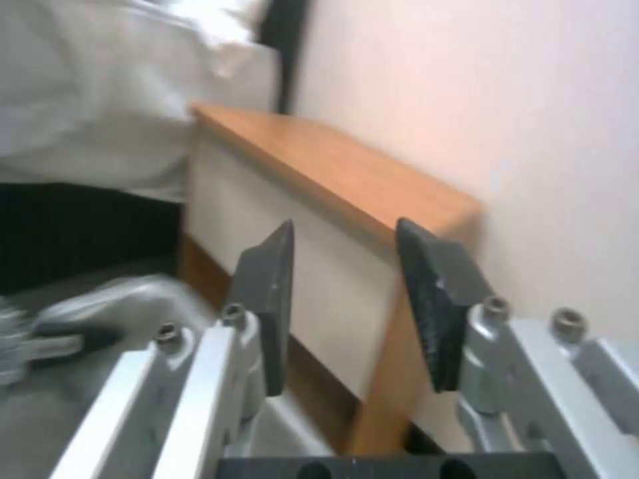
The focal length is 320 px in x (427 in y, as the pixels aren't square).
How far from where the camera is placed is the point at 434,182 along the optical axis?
575 millimetres

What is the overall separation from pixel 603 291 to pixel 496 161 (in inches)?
8.52

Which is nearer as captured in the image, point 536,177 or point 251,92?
point 536,177

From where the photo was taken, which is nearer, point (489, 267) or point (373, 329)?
point (373, 329)

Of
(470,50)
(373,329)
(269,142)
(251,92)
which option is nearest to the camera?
(373,329)

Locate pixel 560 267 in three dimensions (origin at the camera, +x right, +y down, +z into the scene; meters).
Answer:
(0.389, 0.035, 0.518)

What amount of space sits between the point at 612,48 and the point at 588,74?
0.033 m

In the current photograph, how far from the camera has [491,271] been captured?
1.895 ft

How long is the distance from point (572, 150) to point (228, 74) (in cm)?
59.7

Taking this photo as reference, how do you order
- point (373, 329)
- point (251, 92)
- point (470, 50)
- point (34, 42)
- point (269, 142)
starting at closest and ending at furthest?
point (34, 42)
point (373, 329)
point (269, 142)
point (470, 50)
point (251, 92)

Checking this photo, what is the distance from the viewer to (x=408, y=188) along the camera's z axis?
474mm

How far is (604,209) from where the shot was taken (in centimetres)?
47.8

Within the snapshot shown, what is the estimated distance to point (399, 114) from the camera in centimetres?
64.3

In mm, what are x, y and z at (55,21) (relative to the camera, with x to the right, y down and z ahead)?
(-212, -131, 257)

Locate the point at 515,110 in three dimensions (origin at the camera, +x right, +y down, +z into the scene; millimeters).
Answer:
(324, -161, 531)

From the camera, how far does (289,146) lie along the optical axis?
47.2 centimetres

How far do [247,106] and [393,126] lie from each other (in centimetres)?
30.8

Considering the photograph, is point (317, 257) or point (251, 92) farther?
point (251, 92)

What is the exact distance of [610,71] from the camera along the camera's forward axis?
458 millimetres

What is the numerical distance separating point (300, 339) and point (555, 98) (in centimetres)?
47.8

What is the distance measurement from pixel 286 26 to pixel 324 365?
1.933ft

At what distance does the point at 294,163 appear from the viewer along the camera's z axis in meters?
0.400

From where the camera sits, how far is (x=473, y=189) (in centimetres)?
57.9
